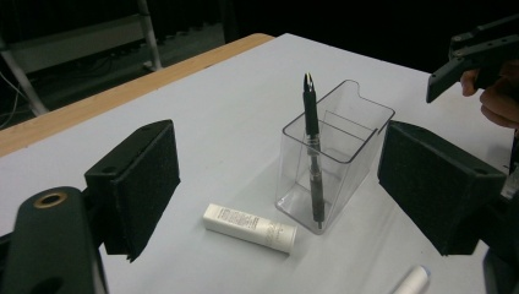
An arrow drawn on the photo from the short white tube at pixel (225, 221) to the pen at pixel (309, 91) points which way horizontally, left or right? right
With image x growing to the right, if the target is the pen at pixel (309, 91) and the gripper is at the short white tube at pixel (225, 221), is the error (target x minus gripper x) negative or positive? positive
In a coordinate system for this image where y increases upward, would the pen at pixel (309, 91) get a higher y value than the short white tube at pixel (225, 221)? yes
